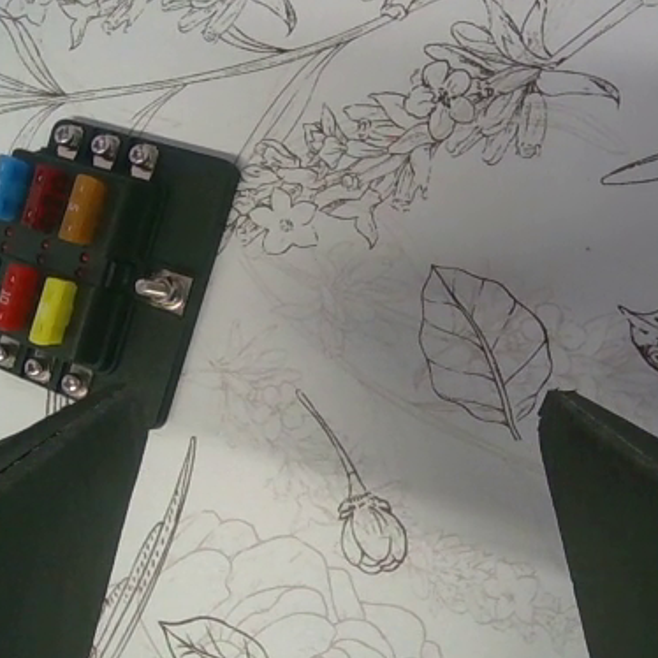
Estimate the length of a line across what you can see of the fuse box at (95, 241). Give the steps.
Actual span: about 8.5 cm
Edge pixels: (49, 390), (129, 133)
Span in the image = sqrt((129 - 49)^2 + (390 - 133)^2) = 269 px
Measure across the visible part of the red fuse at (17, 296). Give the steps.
Actual span: about 1.9 cm
Edge pixels: (6, 329), (28, 266)
Span in the image = sqrt((28 - 6)^2 + (329 - 266)^2) = 67 px
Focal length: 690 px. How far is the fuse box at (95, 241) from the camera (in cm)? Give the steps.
Distance = focal length * actual span / span in the image = 690 * 8.5 / 269 = 21.8 cm
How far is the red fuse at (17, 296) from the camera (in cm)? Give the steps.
Distance = focal length * actual span / span in the image = 690 * 1.9 / 67 = 19.6 cm
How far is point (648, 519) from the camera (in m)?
0.097
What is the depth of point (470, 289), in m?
0.187
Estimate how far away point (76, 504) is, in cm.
11.2
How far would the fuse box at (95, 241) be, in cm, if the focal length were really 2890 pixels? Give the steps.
Distance = focal length * actual span / span in the image = 2890 * 8.5 / 269 = 91.3 cm
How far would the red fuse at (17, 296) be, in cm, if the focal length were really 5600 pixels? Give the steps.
Distance = focal length * actual span / span in the image = 5600 * 1.9 / 67 = 158.8 cm
